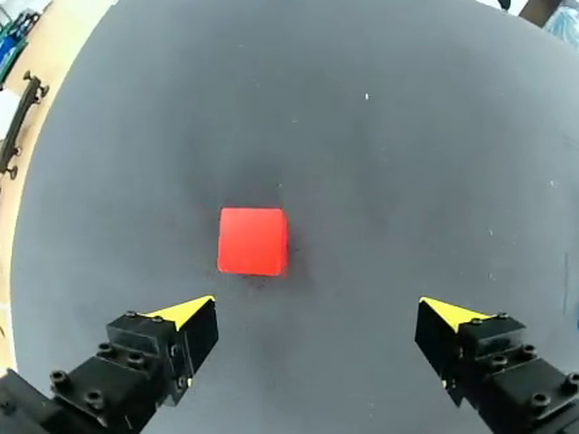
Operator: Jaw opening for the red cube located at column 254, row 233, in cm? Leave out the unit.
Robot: 3.2
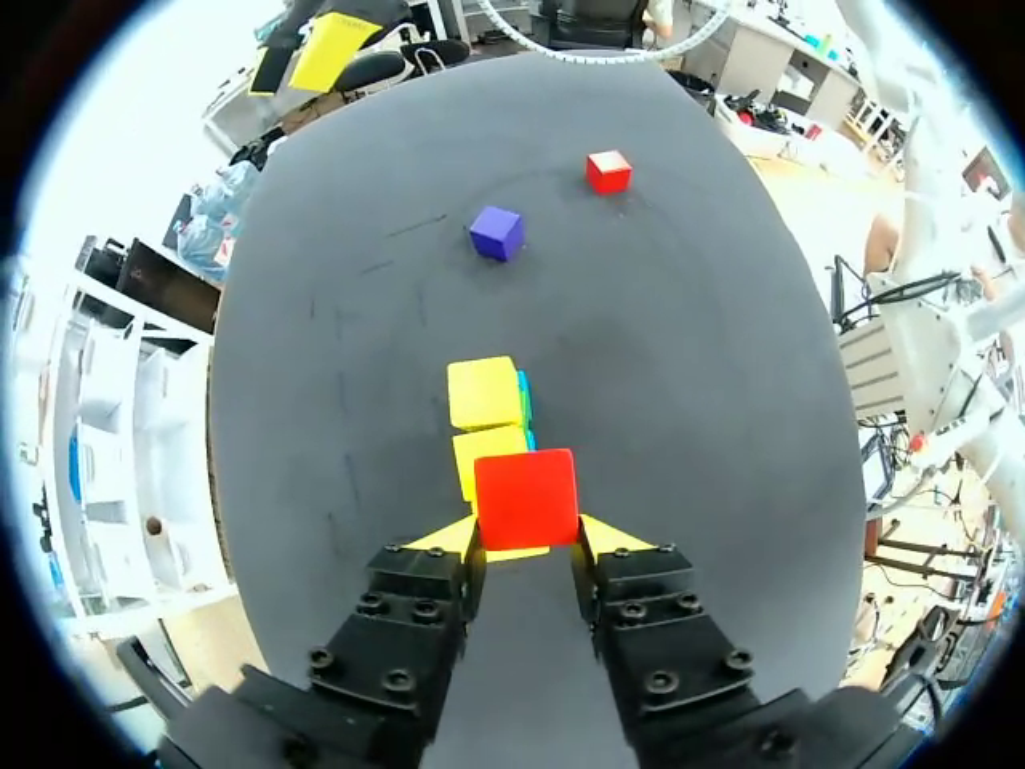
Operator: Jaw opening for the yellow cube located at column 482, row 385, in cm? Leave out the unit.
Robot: 3.3
